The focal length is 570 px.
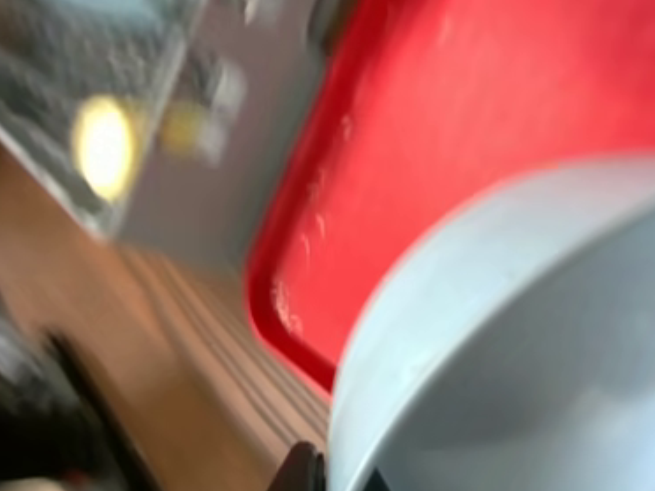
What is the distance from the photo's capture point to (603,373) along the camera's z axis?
13.3 cm

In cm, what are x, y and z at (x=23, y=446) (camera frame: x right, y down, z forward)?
(-22.2, 14.7, 41.0)

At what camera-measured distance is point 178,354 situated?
448mm

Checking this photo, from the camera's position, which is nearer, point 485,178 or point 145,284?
point 485,178

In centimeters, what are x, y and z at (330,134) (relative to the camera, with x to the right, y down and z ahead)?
(0.2, -7.2, 37.4)

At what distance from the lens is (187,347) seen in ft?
1.45

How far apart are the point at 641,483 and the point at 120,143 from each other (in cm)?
31.7

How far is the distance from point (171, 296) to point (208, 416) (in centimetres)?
10.9

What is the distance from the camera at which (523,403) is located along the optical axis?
5.23 inches

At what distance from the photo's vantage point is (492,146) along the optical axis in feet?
0.97

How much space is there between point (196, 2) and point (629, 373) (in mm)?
304

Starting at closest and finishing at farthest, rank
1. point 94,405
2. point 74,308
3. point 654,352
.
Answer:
point 654,352 → point 94,405 → point 74,308

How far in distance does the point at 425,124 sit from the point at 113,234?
0.657 ft

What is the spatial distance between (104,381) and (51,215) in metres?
0.25

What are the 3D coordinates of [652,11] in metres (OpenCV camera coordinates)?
(0.145, -0.104, 0.255)

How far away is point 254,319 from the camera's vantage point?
1.218 feet

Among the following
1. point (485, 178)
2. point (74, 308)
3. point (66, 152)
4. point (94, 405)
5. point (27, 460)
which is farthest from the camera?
point (74, 308)

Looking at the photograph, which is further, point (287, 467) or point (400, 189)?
point (400, 189)

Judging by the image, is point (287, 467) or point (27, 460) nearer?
point (287, 467)

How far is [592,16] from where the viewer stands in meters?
0.27

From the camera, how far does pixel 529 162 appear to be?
280 mm

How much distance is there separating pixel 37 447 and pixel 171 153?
247 mm

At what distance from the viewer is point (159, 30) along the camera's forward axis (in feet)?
1.57
